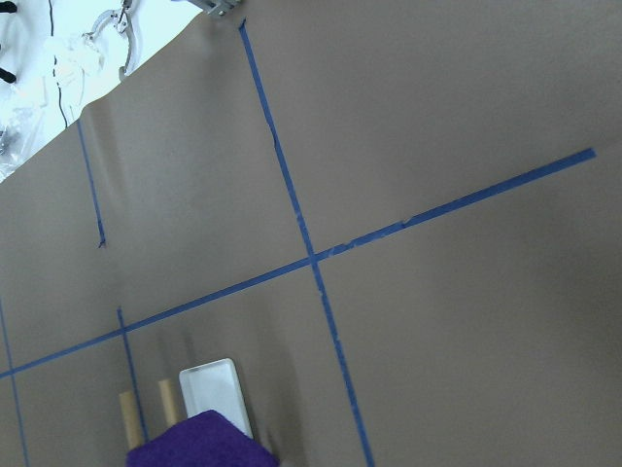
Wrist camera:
i need the depth for pixel 365,126
~53.5 cm
Pixel 399,382 and pixel 62,66: which of them is farther from the lens?
Pixel 62,66
What is the depth value of pixel 270,309?
~61.1 cm
